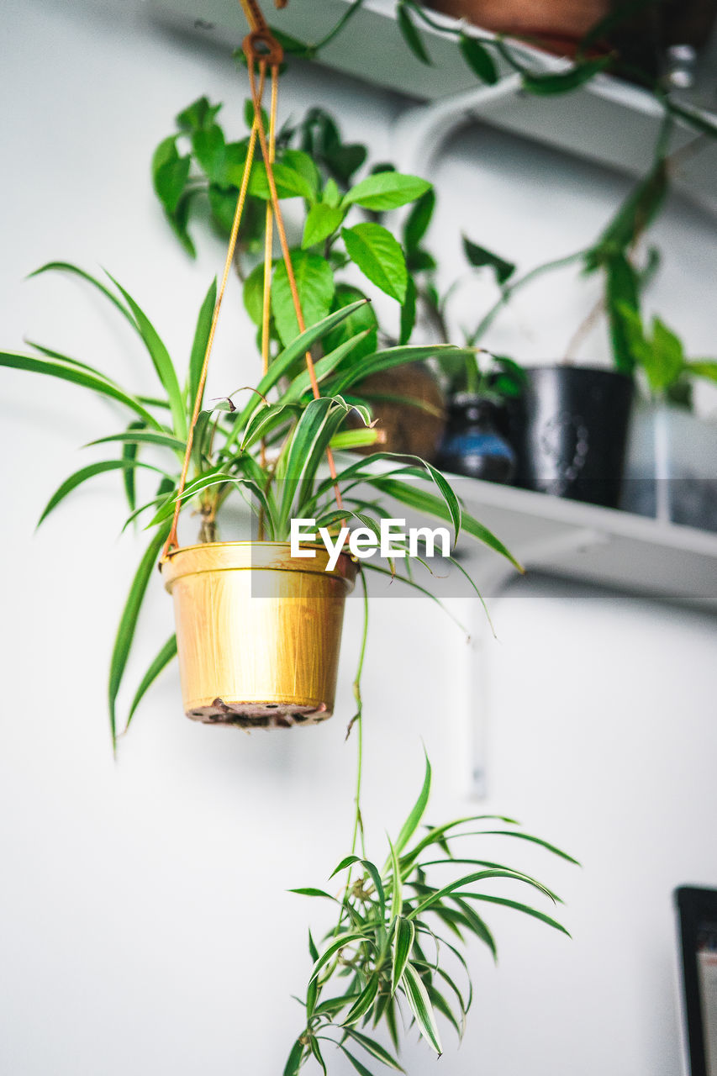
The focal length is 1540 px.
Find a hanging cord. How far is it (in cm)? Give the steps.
Location: (264, 56)
Endpoints: (160, 560), (255, 4)
Size in pixels = sqrt((255 - 160)^2 + (560 - 4)^2) = 564 px
Physical size: about 41.0 cm
Depth = focal length * physical size / size in pixels = 1540 * 41.0 / 564 = 112.0 cm
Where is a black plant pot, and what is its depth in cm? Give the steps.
Location: (573, 433)
Endpoints: (571, 366), (575, 499)
Size in pixels = sqrt((575 - 571)^2 + (499 - 366)^2) = 133 px
Physical size: about 11.5 cm
Depth = focal length * physical size / size in pixels = 1540 * 11.5 / 133 = 133.2 cm
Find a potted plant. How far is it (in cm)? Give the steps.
Location: (574, 392)
Endpoints: (555, 492), (664, 130)
Size in pixels = sqrt((664 - 555)^2 + (492 - 130)^2) = 378 px
Physical size: about 32.7 cm
Depth = focal length * physical size / size in pixels = 1540 * 32.7 / 378 = 133.2 cm
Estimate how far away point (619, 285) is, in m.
1.421
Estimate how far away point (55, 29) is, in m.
1.231
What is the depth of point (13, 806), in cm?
110.1
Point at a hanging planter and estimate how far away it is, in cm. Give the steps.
Location: (256, 630)
Endpoints: (230, 542), (284, 727)
Size in pixels = sqrt((284 - 230)^2 + (727 - 542)^2) = 193 px
Physical size: about 12.7 cm
Depth = focal length * physical size / size in pixels = 1540 * 12.7 / 193 = 101.3 cm
